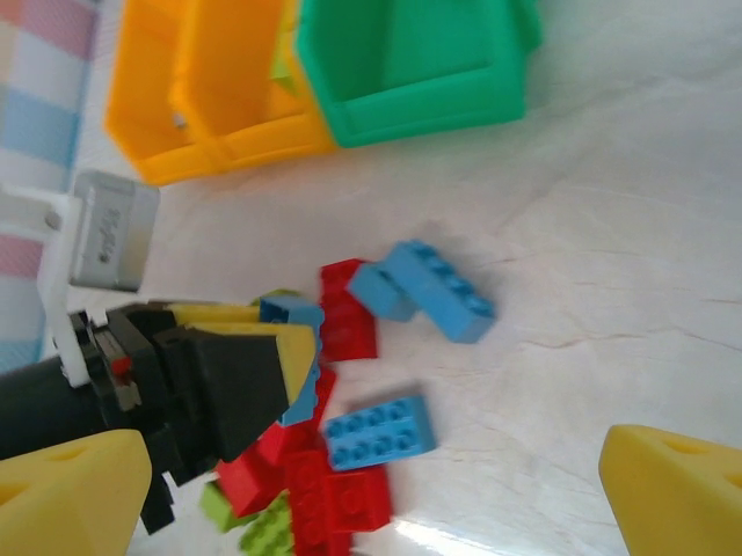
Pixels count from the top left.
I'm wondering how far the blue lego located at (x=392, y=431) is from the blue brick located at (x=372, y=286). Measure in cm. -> 8.3 cm
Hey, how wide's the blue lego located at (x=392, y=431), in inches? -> 1.2 in
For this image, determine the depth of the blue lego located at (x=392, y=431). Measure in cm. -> 25.7 cm
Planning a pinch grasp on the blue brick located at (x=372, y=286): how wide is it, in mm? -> 22 mm
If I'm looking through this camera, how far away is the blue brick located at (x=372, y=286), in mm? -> 264 mm
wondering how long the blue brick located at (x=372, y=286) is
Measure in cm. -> 4.3 cm
